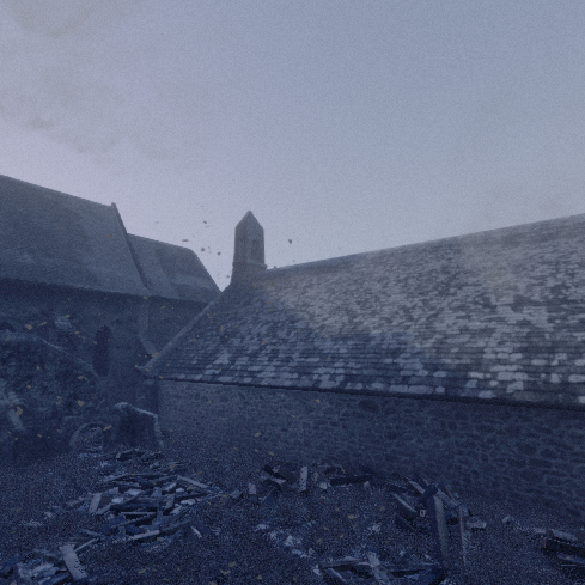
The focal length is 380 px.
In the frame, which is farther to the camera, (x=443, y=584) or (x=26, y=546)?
(x=26, y=546)

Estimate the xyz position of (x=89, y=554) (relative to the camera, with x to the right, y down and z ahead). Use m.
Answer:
(-3.75, 4.85, 6.77)

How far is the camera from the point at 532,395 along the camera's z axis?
9.07 meters

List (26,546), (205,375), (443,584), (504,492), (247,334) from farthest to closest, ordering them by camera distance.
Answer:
(247,334) → (205,375) → (504,492) → (26,546) → (443,584)

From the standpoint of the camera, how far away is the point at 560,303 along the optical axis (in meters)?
11.2

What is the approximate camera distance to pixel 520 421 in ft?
30.2

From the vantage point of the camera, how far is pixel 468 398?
9812 millimetres

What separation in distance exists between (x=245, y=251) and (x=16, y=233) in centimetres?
1179

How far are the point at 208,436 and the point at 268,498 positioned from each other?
720 cm

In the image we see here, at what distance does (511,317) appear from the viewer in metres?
11.5

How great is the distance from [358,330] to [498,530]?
7.84m

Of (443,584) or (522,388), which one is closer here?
(443,584)

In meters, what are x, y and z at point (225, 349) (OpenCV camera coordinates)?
(-3.12, 2.74, 17.68)

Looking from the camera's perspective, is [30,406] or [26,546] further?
[30,406]

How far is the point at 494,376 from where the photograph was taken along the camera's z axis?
32.9 ft

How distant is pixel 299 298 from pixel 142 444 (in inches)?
366

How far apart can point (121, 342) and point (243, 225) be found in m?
10.1

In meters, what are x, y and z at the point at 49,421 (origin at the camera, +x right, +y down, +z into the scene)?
(-8.49, 4.56, 13.08)

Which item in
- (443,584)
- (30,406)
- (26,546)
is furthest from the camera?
(30,406)

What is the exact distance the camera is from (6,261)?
1690 cm

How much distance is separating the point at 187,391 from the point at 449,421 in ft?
37.6

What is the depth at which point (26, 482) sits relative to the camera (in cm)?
986

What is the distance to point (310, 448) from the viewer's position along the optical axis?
1277cm
